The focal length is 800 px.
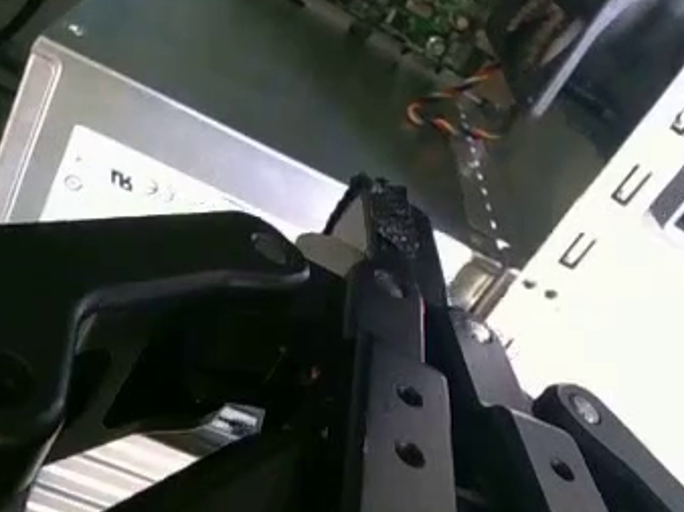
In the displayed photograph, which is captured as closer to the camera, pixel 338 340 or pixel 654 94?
pixel 338 340

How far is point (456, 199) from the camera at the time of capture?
251mm

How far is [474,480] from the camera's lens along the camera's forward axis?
97mm

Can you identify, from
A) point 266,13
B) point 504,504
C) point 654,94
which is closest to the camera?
point 504,504

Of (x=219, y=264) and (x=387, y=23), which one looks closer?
(x=219, y=264)

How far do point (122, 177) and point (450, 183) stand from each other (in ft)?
0.339

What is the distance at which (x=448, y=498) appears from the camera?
7.8cm

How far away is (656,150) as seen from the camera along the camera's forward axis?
19.5 cm

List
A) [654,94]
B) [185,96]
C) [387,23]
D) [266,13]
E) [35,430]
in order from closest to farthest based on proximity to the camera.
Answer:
[35,430]
[654,94]
[185,96]
[266,13]
[387,23]

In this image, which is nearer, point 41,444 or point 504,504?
point 41,444

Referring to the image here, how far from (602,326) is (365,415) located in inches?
14.77

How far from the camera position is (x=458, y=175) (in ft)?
0.881

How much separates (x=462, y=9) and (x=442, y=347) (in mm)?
248

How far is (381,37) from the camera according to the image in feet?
1.133

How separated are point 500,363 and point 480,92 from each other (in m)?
0.215

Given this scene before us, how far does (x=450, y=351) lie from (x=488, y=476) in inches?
0.98

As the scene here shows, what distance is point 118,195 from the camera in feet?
0.730

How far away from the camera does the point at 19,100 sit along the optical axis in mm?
209

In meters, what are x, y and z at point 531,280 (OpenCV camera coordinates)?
(0.051, 0.007, 0.216)

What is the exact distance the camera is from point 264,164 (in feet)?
0.712

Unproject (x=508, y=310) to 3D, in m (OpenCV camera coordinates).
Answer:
(0.046, 0.015, 0.221)

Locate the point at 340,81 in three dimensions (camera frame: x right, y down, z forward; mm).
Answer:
(0, -63, 290)
